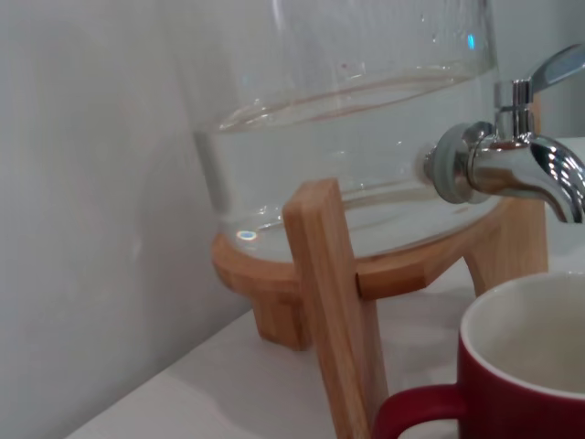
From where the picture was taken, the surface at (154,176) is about 38.4 cm away.
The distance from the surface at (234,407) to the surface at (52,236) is 14.9 cm.
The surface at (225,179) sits 25.8 cm from the camera.
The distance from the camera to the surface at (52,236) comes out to 33.5 cm.
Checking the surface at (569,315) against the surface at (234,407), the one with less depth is the surface at (569,315).
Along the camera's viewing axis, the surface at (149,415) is 34.4 cm out.
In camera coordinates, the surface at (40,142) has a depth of 32.5 cm.
